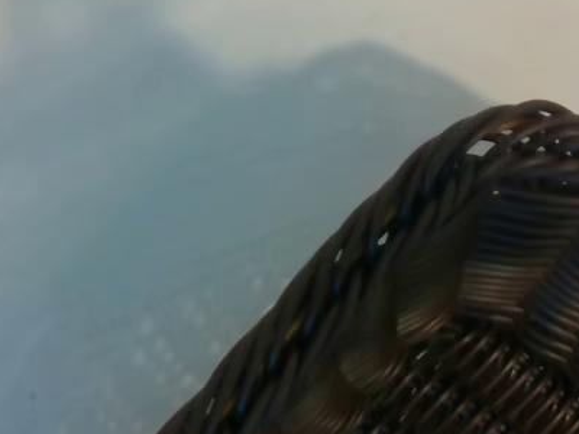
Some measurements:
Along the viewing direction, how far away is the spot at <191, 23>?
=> Close to 0.227 metres.
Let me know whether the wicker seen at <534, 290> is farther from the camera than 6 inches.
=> Yep.
